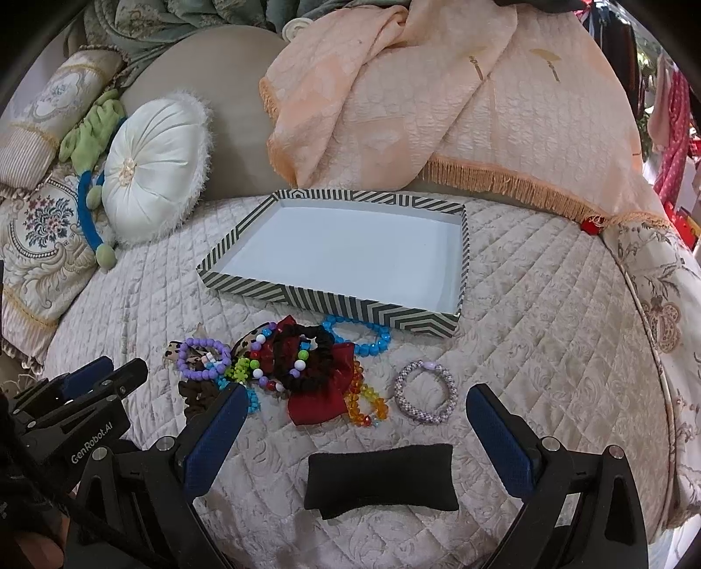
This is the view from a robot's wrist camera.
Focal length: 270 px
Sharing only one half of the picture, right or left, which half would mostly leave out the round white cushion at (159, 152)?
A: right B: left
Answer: A
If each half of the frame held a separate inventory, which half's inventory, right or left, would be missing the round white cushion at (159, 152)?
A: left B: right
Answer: B
